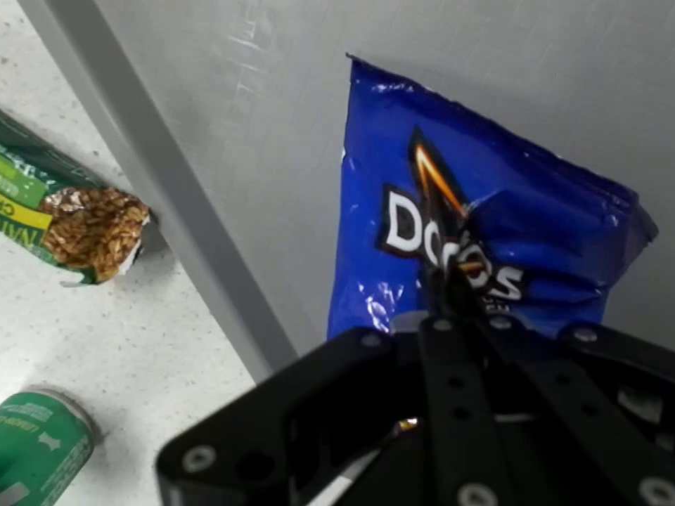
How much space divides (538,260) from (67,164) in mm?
195

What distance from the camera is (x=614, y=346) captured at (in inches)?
4.41

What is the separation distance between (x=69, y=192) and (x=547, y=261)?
186mm

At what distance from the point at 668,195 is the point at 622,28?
68 mm

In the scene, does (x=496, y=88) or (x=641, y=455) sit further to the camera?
(x=496, y=88)

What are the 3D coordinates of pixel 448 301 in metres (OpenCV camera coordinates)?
(0.031, 0.013, 0.143)

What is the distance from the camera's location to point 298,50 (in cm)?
19.9

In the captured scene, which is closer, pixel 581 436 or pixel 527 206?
pixel 581 436

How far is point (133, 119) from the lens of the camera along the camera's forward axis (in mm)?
211

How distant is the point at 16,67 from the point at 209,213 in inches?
4.00

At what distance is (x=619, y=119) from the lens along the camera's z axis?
0.192m

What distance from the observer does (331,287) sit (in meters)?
0.241

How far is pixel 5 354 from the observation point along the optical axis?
0.955 ft

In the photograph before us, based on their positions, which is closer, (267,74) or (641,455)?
(641,455)

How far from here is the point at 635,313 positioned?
8.81 inches

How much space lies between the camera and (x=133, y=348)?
0.906 feet

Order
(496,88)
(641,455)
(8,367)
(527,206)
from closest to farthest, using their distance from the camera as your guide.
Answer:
(641,455)
(527,206)
(496,88)
(8,367)

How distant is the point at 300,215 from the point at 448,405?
151 mm

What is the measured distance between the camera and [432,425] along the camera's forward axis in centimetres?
8.3

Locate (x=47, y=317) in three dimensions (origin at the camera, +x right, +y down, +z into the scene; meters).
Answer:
(-0.154, 0.034, 0.276)

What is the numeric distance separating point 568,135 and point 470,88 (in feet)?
0.139

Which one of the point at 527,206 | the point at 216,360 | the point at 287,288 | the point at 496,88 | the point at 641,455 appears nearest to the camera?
the point at 641,455

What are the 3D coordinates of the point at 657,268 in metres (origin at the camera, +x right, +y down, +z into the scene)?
(0.135, 0.007, 0.214)
